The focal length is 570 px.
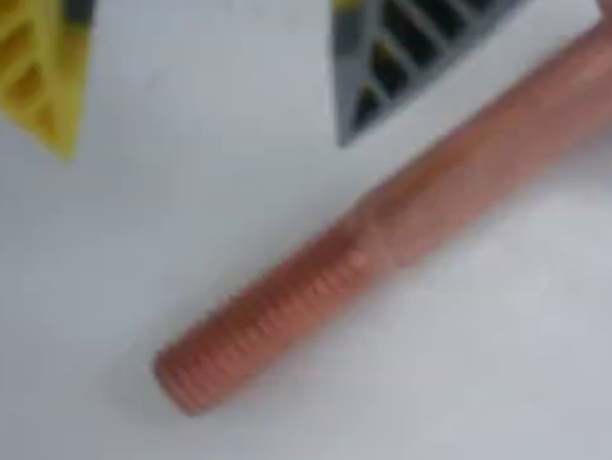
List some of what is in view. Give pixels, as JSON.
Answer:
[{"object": "copper bolt", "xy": [421, 205]}]

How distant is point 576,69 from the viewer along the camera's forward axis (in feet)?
0.481

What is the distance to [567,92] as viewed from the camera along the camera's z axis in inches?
5.79

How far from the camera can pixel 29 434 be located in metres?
0.160

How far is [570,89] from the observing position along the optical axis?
14.7 cm
